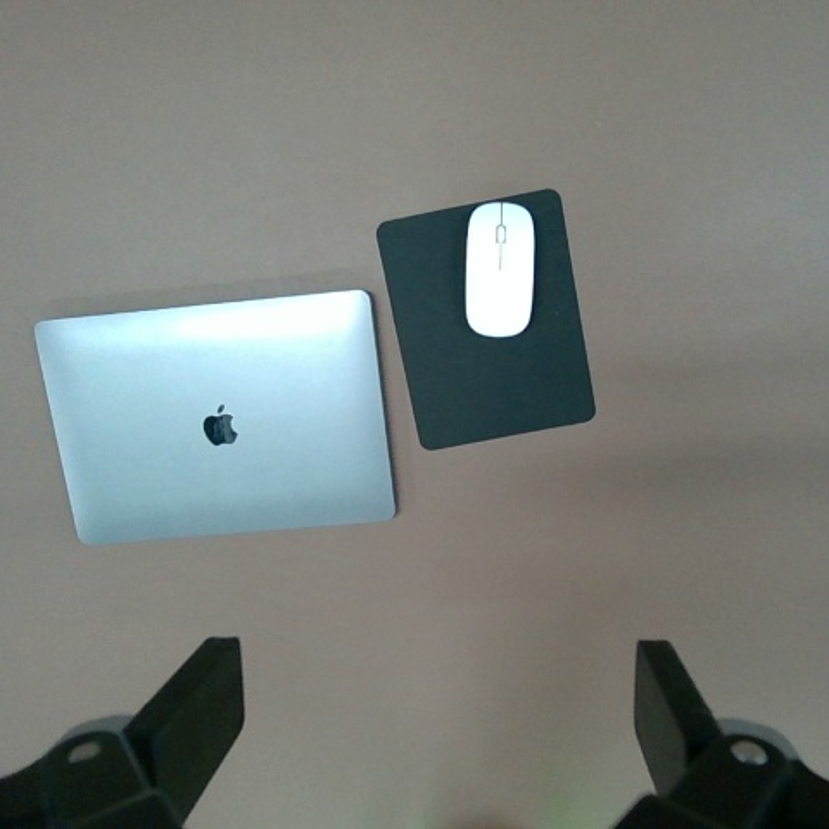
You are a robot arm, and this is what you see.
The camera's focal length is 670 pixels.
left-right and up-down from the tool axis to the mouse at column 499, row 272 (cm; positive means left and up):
-2.6, +15.3
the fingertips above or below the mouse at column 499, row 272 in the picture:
below
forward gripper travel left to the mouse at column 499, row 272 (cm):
42.1
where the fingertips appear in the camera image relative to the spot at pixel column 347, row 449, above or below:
below
